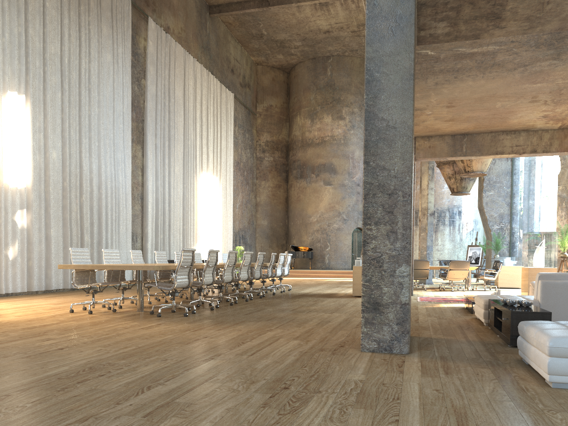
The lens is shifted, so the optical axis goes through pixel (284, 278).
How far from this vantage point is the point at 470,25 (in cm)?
496

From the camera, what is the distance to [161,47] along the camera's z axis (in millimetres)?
16498

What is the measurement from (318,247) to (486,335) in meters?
20.6

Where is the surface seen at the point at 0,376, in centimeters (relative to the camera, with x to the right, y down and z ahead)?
(-206, 71, 354)

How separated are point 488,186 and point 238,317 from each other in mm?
13460

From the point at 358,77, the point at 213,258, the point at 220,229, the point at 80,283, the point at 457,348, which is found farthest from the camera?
the point at 358,77

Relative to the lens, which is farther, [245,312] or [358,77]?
[358,77]

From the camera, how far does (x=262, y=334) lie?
563 cm

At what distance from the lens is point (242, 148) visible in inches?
978

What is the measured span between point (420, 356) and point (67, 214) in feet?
34.4

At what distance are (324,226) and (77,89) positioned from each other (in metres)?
15.6

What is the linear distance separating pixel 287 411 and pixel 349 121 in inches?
981

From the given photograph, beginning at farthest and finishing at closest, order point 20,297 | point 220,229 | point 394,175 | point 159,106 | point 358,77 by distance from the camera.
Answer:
point 358,77 > point 220,229 > point 159,106 > point 20,297 > point 394,175

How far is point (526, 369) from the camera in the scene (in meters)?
3.90

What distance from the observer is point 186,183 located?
60.3ft

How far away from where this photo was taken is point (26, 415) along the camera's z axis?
105 inches

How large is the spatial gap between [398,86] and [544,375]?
2.74 meters

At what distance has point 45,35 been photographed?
1143cm

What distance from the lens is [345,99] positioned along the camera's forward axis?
25.6m

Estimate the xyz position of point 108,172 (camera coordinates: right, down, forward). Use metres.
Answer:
(-4.98, -3.02, 13.82)

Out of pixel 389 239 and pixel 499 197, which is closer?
pixel 389 239

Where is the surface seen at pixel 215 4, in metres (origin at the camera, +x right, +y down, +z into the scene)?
(-2.89, -11.55, 20.53)

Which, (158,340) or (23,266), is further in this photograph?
(23,266)
